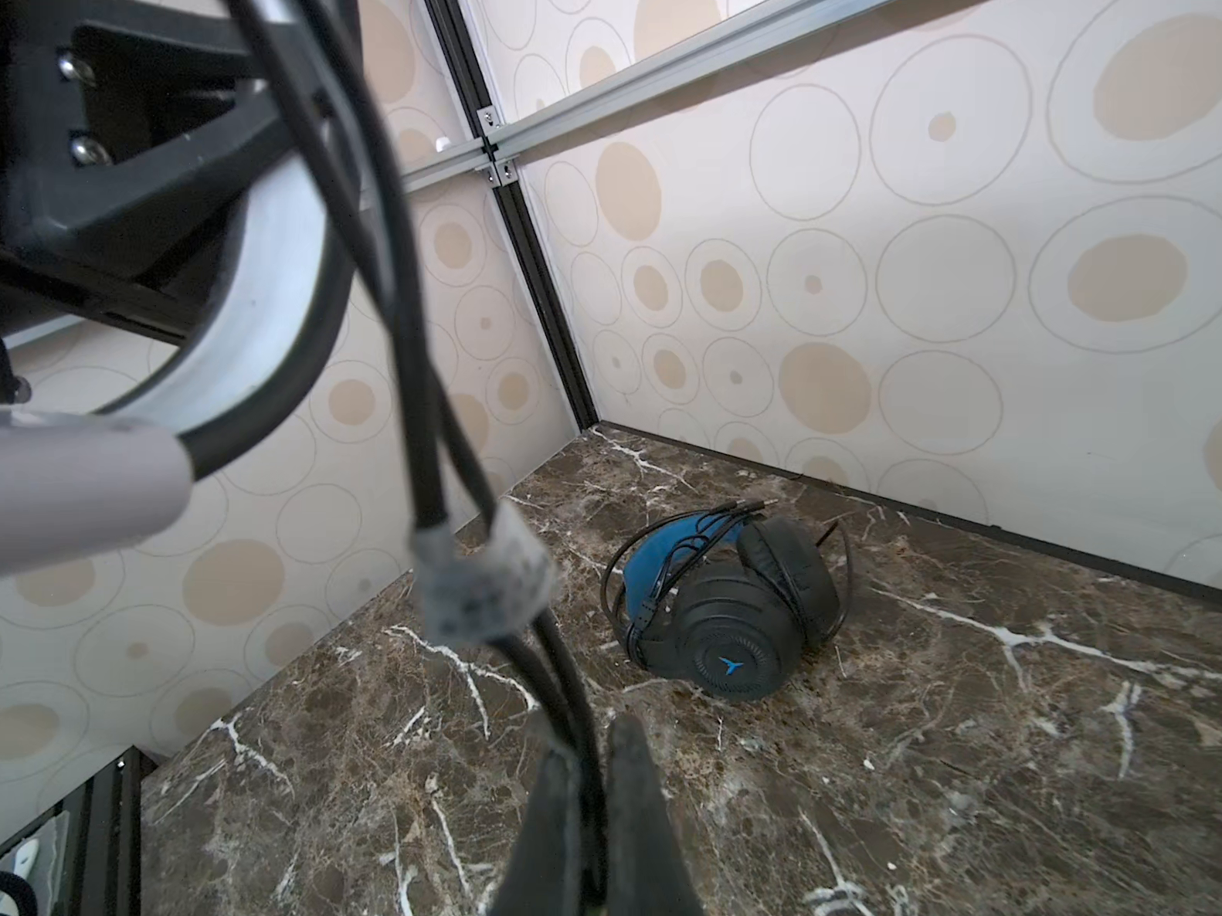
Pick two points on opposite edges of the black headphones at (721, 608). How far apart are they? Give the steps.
Real size ≈ 17.5 cm
Edges: (701, 687), (748, 502)
Size in the image = sqrt((748 - 701)^2 + (687 - 502)^2) = 191 px
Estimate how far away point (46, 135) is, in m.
0.12
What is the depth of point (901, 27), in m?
0.37
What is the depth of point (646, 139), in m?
0.57
